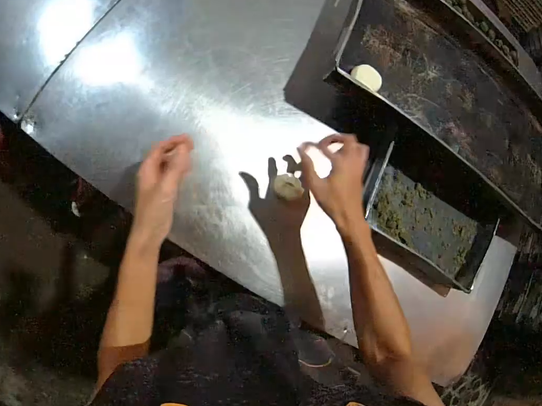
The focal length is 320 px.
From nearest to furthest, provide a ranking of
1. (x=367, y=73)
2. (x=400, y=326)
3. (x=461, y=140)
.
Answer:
(x=400, y=326), (x=367, y=73), (x=461, y=140)

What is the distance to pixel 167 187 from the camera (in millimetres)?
398

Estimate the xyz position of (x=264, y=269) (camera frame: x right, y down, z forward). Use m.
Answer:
(-0.011, 0.118, 0.570)

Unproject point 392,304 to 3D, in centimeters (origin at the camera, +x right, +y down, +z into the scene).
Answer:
(17.4, 14.6, 42.1)

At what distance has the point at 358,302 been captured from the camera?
1.436ft

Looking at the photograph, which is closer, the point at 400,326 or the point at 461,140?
the point at 400,326

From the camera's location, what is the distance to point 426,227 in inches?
25.87

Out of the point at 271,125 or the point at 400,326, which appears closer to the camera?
the point at 400,326

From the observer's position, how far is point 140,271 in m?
0.39

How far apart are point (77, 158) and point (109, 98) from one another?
128mm

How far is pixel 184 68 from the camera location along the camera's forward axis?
562mm

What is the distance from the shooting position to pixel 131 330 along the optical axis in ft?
1.30

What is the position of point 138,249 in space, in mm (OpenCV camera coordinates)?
(-168, 61, 386)

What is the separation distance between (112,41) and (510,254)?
114.1cm

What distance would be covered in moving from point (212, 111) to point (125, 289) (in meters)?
0.35

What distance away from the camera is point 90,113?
0.52 m

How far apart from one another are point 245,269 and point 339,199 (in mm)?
222

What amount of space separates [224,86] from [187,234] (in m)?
0.28

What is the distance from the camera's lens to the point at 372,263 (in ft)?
1.42

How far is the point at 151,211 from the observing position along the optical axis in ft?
1.28

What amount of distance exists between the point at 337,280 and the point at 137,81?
21.42 inches

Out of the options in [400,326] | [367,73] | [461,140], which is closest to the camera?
[400,326]
